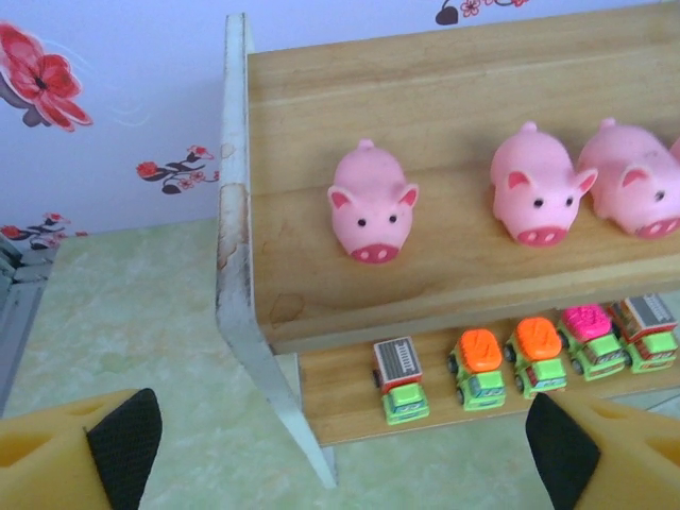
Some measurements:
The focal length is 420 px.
**Question:** depth from camera for the pink-topped toy @ (589, 323)
**Answer:** about 0.294 m

**Question:** The pink pig toy @ (372, 197) within 0.03 m of the fingers' ends? Reply YES or NO.
**Answer:** NO

**Question:** Is the wooden board @ (440, 96) within a radius of 0.079 m around the gripper fingertips? Reply YES or NO.
**Answer:** NO

**Question:** Is the pink-topped toy @ (589, 323) right of the gripper or left of it?
**Answer:** right

